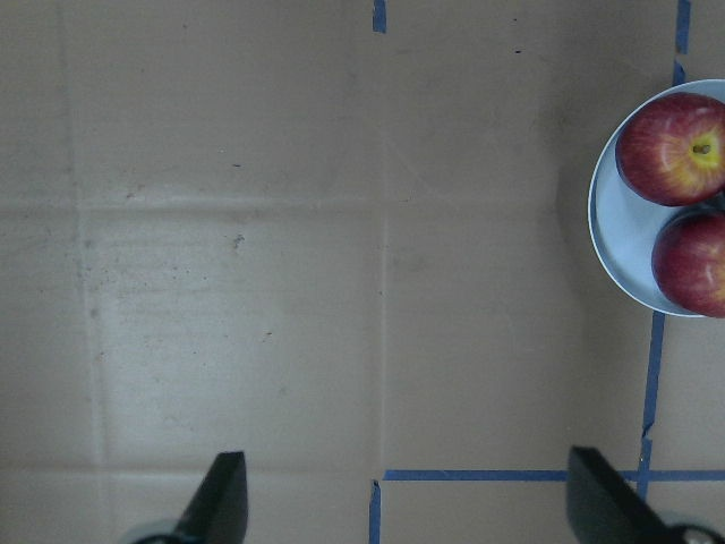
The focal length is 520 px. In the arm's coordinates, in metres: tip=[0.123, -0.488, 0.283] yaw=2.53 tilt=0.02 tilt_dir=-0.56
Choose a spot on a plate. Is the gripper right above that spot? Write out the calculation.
Plate: at (625, 221)
Going straight down, the gripper lands at: (387, 310)
Offset right in the picture ≈ 0.191 m
Offset up in the picture ≈ 0.071 m
Picture right, in the arm's axes = (cos(yaw), sin(yaw)) = (cos(2.53), sin(2.53)) = (-0.819, 0.574)
Picture up, in the arm's axes = (-sin(yaw), cos(yaw)) = (-0.574, -0.819)
Move = offset right × picture right + offset up × picture up = 0.191 × (-0.819, 0.574) + 0.071 × (-0.574, -0.819) = (-0.197, 0.051) m
Goal = tip + move = (0.123, -0.488) + (-0.197, 0.051) = (-0.074, -0.437) m
Length of the move = √((-0.197)² + 0.051²) = 0.203 m
Lined up (within 0.02 m)? 0.203 ≥ 0.02, so no
